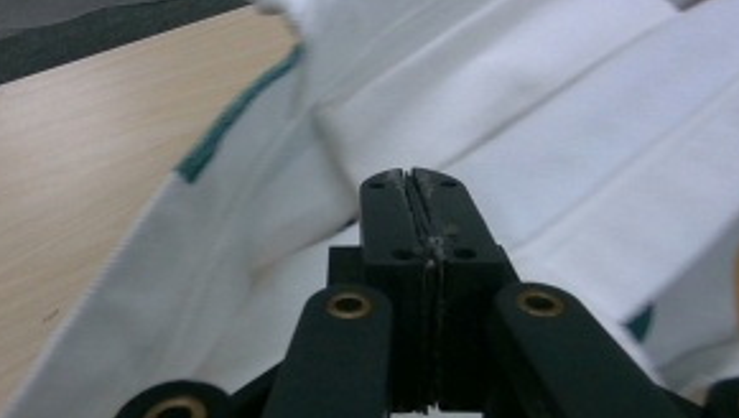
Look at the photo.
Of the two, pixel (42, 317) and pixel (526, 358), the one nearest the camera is pixel (526, 358).
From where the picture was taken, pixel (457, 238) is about 8.5 cm away.
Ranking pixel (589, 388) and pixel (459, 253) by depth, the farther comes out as pixel (459, 253).
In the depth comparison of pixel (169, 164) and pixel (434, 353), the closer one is pixel (434, 353).
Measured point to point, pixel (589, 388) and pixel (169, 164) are 35.3 cm apart.
